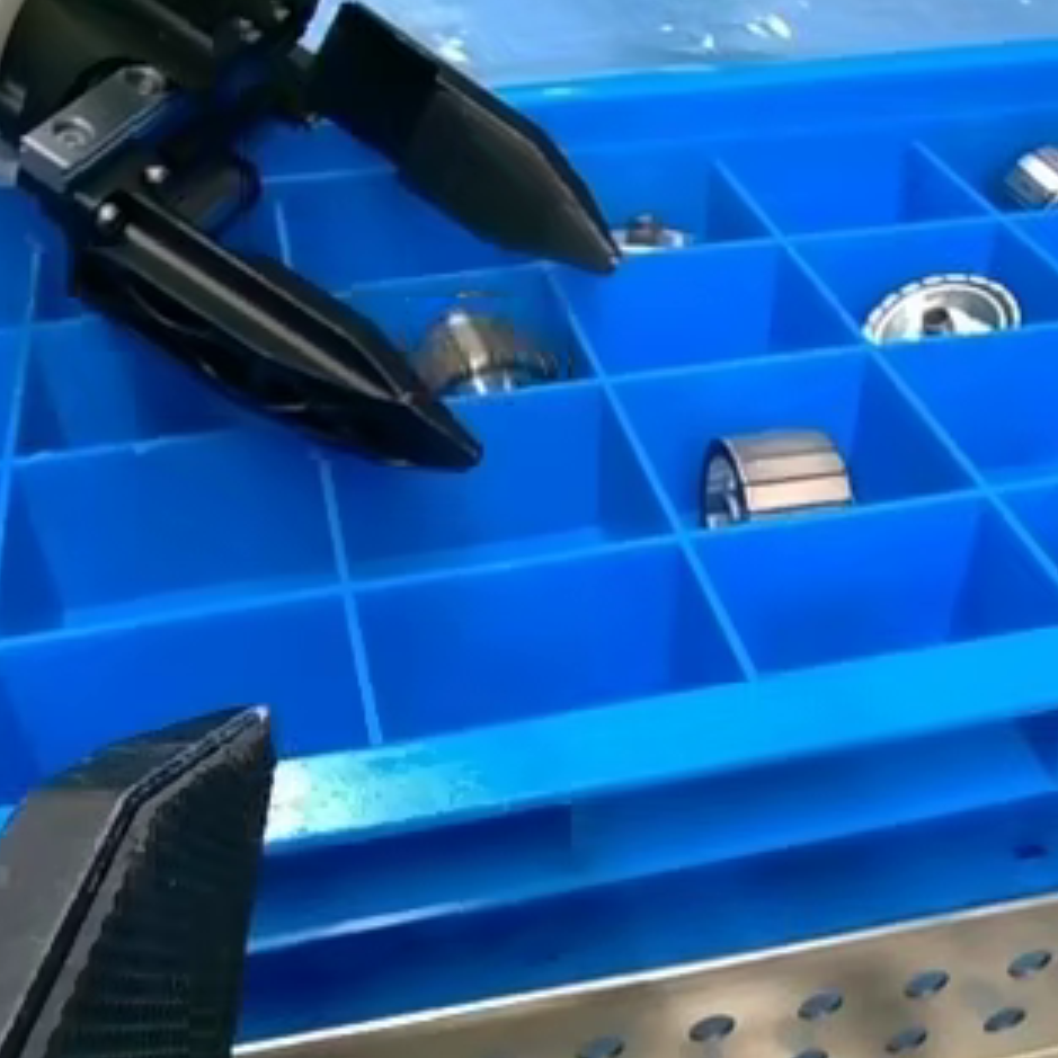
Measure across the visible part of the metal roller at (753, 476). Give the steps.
Physical span ≈ 2.6 cm
Edges: (702, 485), (842, 462)
Span in pixels = √((842 − 702)² + (485 − 462)²) = 142 px
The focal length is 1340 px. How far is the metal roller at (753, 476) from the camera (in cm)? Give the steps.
Depth = focal length × physical span / span in pixels = 1340 × 2.6 / 142 = 24.5 cm
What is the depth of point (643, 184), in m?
0.333
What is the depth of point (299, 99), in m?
0.272
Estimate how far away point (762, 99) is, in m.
0.331
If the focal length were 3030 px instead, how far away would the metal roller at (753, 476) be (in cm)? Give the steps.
Depth = focal length × physical span / span in pixels = 3030 × 2.6 / 142 = 55.5 cm
